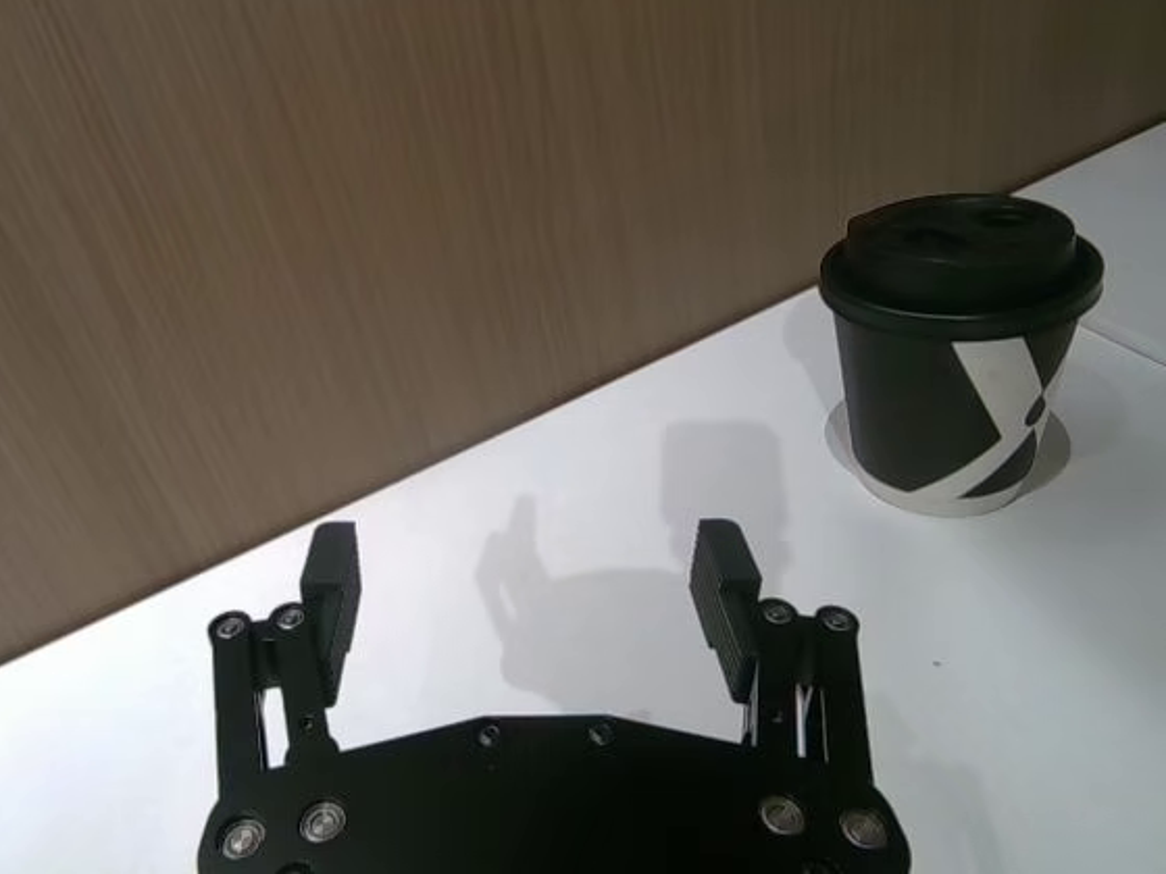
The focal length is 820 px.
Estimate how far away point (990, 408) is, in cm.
28.0
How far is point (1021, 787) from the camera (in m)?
0.23
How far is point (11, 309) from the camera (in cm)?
30.8
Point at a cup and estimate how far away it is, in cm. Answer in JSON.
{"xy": [958, 398], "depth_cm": 28.1}
